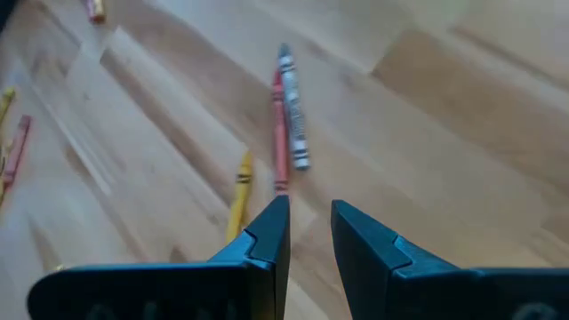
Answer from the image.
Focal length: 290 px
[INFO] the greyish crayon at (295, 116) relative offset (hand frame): 0 inches to the left, 1 inch up, 4 inches forward
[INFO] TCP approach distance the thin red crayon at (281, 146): 4 inches
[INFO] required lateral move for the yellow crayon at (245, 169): Left
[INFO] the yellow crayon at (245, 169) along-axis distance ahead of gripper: 4 inches
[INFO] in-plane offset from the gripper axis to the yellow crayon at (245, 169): 2 inches to the left; 1 inch down
